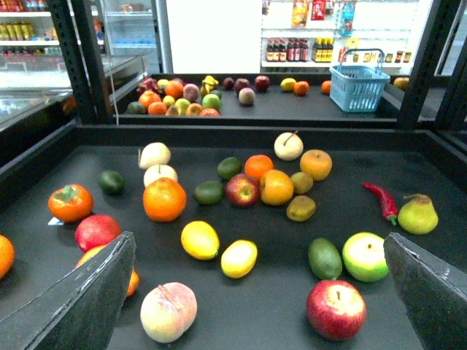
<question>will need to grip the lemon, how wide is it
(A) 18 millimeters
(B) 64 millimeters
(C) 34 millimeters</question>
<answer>(B) 64 millimeters</answer>
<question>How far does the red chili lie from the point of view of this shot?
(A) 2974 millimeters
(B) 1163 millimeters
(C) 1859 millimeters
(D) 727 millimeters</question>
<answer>(D) 727 millimeters</answer>
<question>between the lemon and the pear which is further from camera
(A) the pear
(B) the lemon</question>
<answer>(A) the pear</answer>
